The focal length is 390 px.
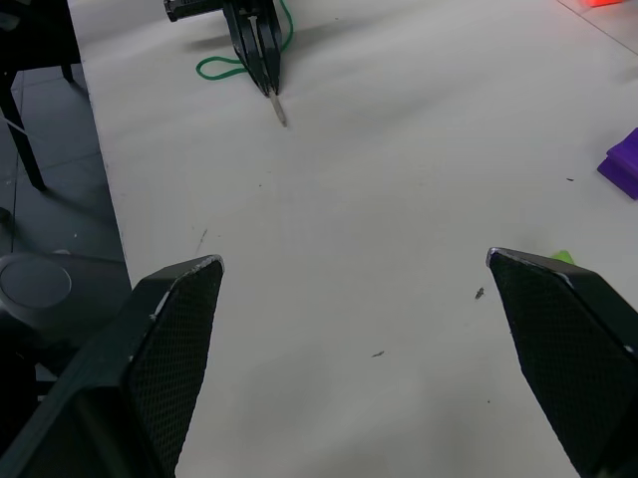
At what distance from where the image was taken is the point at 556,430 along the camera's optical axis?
0.076 meters

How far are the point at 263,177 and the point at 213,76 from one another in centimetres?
11.7

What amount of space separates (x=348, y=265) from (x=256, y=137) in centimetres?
11.5

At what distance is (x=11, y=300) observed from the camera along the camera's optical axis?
328 mm

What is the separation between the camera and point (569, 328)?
70 millimetres

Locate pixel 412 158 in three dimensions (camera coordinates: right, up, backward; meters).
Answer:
(0.060, 0.050, -0.251)

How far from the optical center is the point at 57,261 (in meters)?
0.365

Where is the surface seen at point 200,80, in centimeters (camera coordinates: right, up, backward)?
(-9.2, 12.1, -30.2)

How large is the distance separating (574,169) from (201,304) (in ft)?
0.820

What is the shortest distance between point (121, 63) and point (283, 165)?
7.33 inches

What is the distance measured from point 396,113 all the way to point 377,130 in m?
0.024

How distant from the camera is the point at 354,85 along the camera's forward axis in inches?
11.55

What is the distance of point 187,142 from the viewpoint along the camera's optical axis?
26.6 cm

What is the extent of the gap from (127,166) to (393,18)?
0.259 metres

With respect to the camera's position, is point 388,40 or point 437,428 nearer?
point 437,428

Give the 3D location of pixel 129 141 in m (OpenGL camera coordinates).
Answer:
(-0.132, 0.065, -0.268)

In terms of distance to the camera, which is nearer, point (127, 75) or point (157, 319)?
point (157, 319)

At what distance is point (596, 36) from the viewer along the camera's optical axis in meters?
0.329

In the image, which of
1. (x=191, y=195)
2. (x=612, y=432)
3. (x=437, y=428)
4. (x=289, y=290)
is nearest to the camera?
(x=612, y=432)

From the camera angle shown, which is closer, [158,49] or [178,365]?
[178,365]

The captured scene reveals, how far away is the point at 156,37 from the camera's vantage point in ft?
1.114

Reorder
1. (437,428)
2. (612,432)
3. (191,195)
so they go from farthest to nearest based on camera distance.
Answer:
(191,195) → (437,428) → (612,432)

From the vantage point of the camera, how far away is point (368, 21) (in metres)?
0.342
